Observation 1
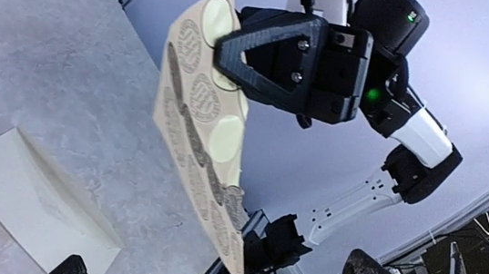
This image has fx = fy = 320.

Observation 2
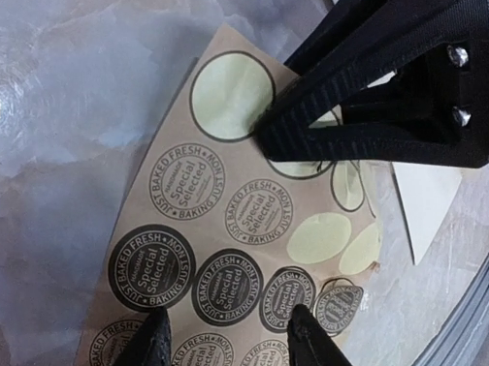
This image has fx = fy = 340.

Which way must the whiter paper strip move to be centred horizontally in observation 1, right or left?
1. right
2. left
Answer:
1
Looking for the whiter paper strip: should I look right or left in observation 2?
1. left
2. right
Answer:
2
